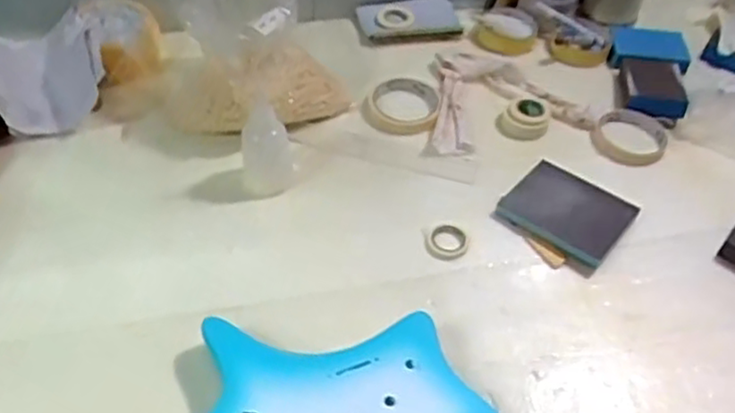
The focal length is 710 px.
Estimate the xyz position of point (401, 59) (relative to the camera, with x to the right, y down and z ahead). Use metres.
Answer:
(0.041, -0.182, 0.879)

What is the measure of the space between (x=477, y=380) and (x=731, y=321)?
260 millimetres

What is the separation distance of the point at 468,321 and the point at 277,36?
367mm

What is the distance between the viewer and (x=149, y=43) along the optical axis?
873 millimetres

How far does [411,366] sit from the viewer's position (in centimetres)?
58.4

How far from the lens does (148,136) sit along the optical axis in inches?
32.42

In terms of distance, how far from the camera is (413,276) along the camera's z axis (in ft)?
2.307

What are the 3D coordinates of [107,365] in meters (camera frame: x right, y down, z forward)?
(-0.233, 0.142, 0.638)

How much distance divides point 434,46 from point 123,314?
474 millimetres

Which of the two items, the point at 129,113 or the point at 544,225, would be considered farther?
the point at 129,113

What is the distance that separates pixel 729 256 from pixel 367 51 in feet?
1.577

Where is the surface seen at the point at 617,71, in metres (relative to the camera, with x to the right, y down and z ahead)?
(0.304, -0.164, 0.866)

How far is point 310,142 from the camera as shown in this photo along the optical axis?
0.812 metres

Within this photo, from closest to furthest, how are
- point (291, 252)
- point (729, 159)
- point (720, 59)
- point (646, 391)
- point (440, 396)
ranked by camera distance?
point (440, 396)
point (646, 391)
point (291, 252)
point (729, 159)
point (720, 59)

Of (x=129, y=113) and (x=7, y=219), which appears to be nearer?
(x=7, y=219)

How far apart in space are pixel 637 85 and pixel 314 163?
386mm

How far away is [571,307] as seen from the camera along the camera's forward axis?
2.234 ft

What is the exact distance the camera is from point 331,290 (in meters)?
0.687

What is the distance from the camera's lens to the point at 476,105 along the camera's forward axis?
0.848 m

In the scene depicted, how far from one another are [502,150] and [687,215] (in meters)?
0.205

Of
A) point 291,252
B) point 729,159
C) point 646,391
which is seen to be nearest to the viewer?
point 646,391

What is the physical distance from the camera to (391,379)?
576 millimetres

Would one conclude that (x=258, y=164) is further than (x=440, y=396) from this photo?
Yes
